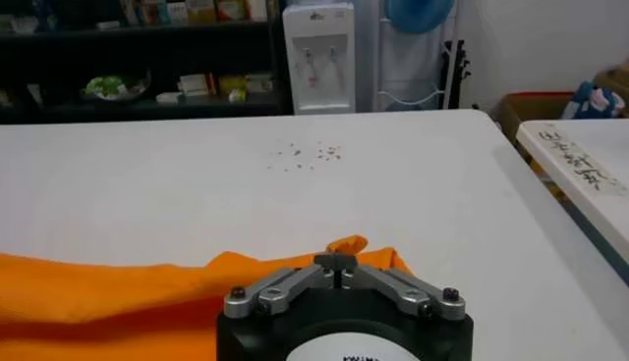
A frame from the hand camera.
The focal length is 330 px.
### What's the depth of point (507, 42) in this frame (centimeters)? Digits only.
163

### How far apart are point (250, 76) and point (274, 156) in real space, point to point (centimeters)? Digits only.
136

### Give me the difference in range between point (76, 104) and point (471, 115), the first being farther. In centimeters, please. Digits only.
124

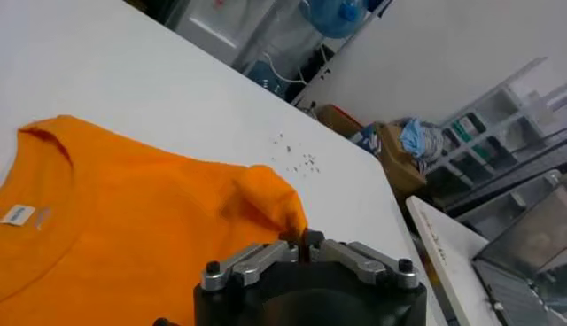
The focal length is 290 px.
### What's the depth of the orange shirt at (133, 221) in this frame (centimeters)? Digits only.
27

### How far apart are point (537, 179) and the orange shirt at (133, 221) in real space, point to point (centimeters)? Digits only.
239

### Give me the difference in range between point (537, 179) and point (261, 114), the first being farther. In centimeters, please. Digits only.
134

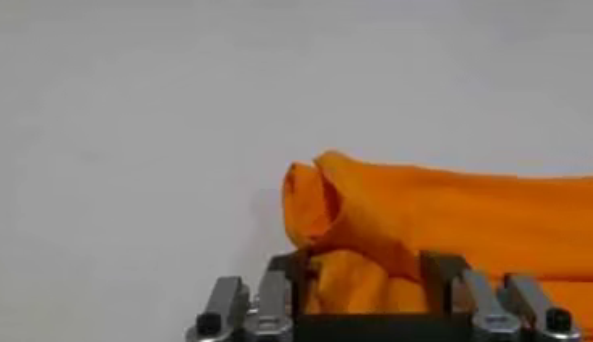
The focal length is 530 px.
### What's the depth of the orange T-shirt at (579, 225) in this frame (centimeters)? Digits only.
27

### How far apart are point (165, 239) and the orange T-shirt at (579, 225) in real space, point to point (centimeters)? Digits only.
21

